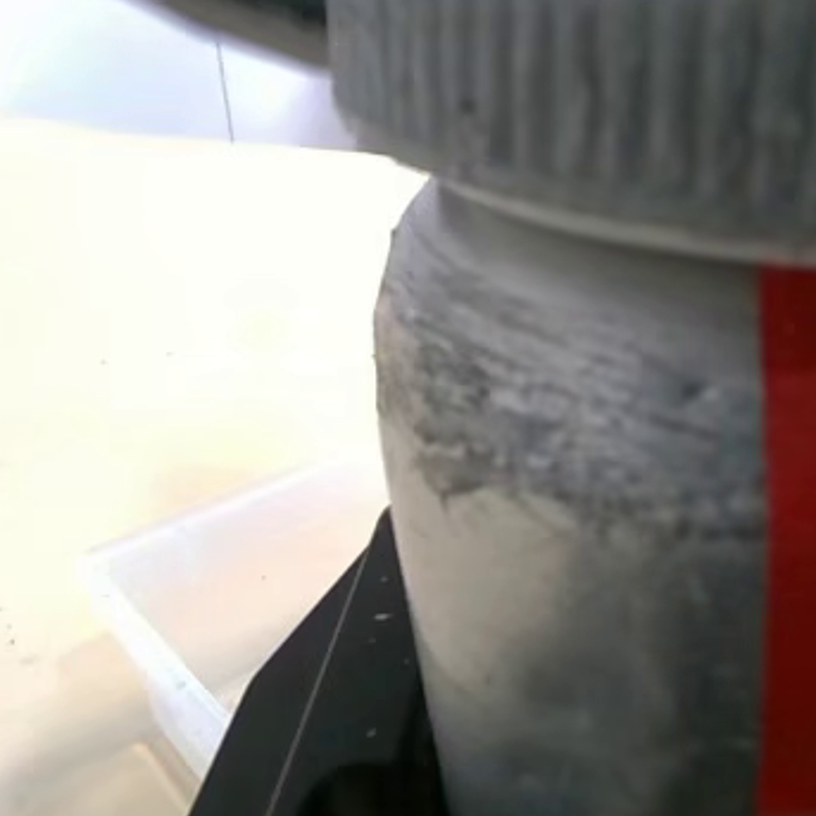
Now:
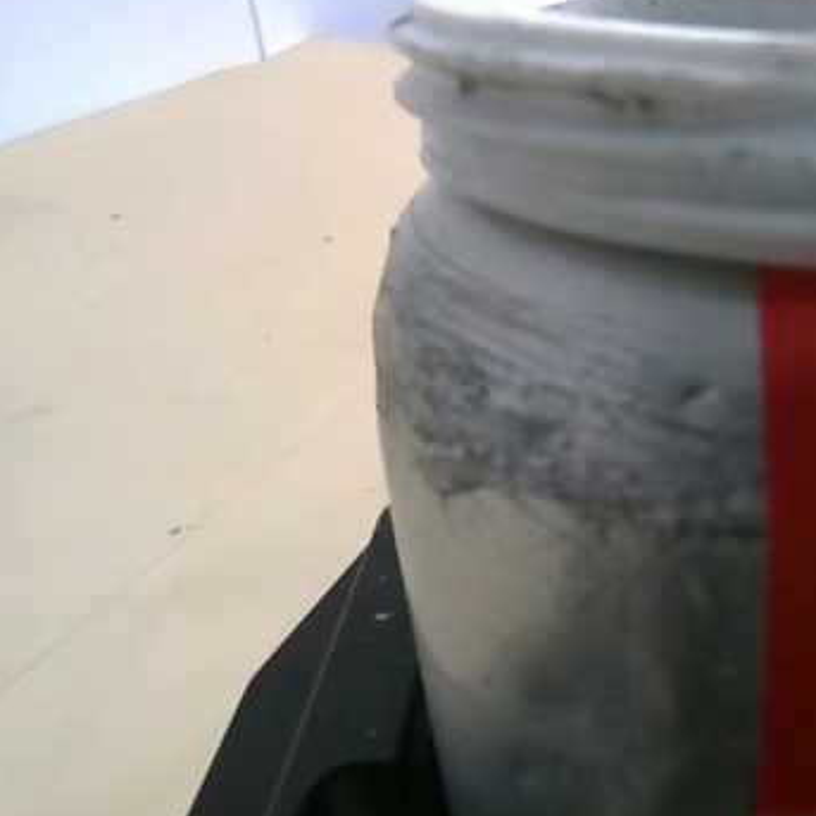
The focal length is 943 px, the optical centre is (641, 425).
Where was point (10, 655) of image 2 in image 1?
out of view
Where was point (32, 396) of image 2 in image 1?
out of view
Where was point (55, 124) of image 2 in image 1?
out of view
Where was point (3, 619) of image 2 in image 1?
out of view
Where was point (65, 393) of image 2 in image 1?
out of view
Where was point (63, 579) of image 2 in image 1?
out of view
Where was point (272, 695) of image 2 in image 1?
on the gripper
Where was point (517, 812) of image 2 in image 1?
on the gripper
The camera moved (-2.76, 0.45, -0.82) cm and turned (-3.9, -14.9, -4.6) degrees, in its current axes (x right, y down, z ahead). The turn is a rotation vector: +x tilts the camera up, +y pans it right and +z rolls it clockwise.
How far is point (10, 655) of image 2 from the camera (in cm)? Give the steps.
Match in image 1: out of view, so can't triangulate
Depth ≈ 21.6 cm
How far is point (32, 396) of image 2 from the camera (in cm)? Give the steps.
Match in image 1: out of view, so can't triangulate
Depth ≈ 30.9 cm
